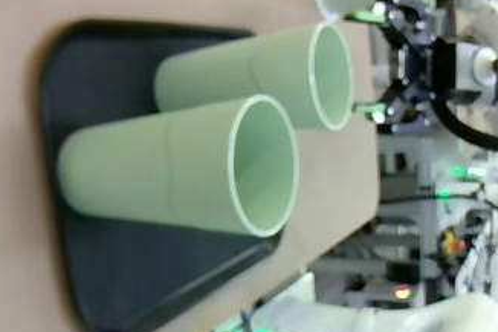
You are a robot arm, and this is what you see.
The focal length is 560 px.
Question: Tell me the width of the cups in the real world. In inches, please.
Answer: About 2.8 inches, judging by the image.

